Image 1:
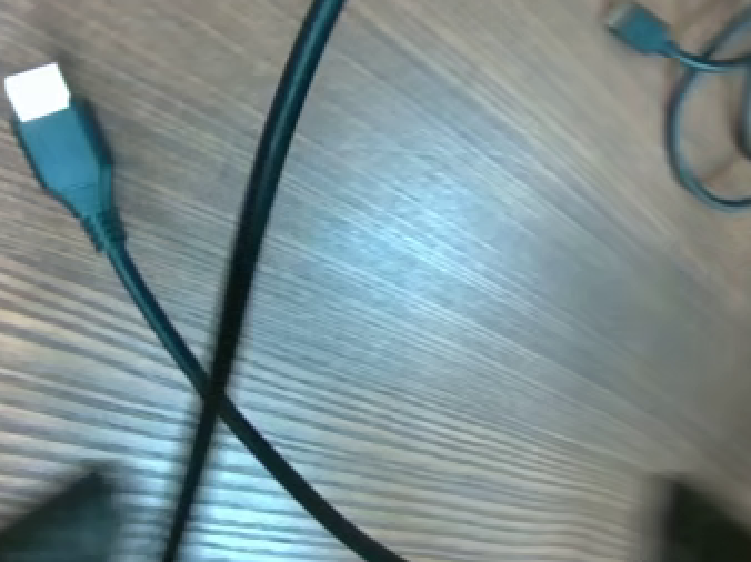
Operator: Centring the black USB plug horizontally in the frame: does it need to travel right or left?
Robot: right
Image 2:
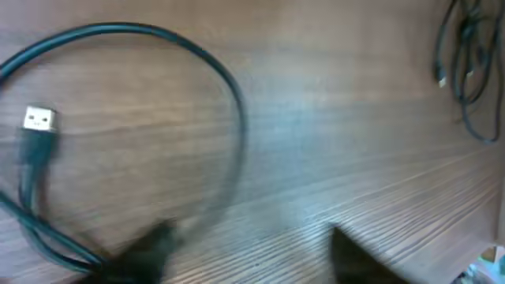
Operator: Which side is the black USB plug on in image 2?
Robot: left
